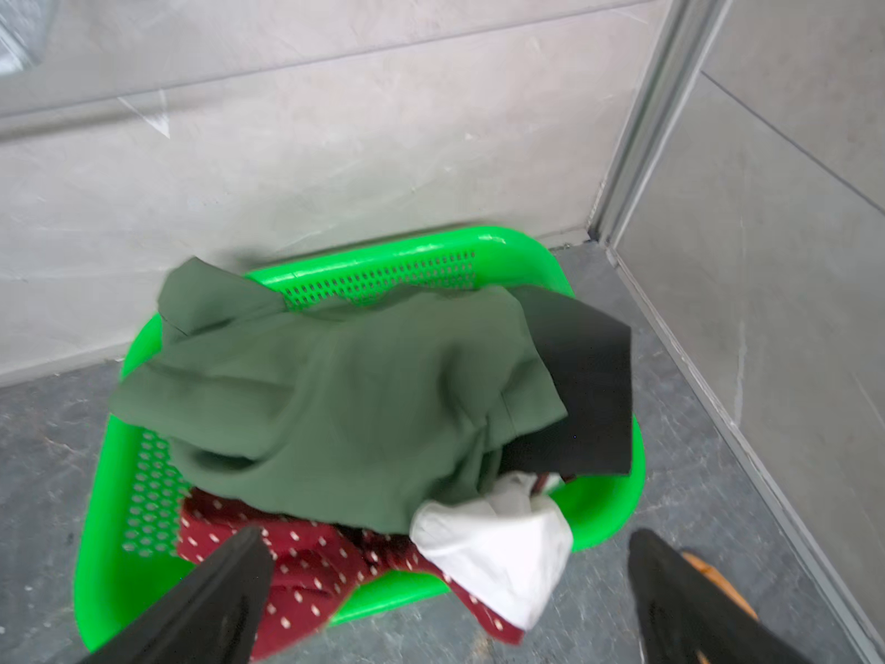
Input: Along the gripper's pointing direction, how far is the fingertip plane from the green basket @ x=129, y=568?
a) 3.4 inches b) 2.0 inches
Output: a)
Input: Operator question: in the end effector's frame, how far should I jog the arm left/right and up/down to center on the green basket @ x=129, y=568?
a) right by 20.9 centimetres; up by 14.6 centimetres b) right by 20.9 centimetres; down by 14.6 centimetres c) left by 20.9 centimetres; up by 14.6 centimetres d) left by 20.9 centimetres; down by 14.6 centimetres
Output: d)
